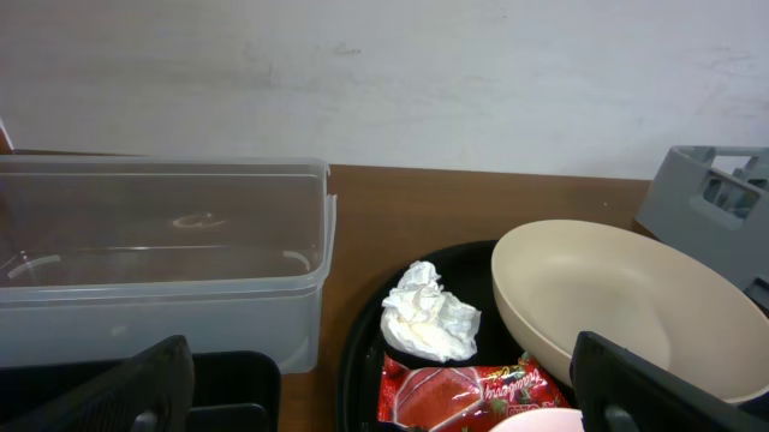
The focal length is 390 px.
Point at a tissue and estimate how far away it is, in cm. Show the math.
Pixel: (430, 323)
Endpoints: (394, 288), (465, 359)
Size in the image = √((465 − 394)² + (359 − 288)²) = 100 px
Real size ≈ 7.6 cm
Depth = focal length × real size ÷ size in the image = 390 × 7.6 ÷ 100 = 29.6 cm
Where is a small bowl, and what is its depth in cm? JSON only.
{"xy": [589, 276], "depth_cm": 39.3}
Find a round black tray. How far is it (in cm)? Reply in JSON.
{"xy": [463, 262], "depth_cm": 41.1}
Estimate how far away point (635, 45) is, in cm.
55.1
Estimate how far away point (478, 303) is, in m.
0.36
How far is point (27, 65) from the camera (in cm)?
54.5
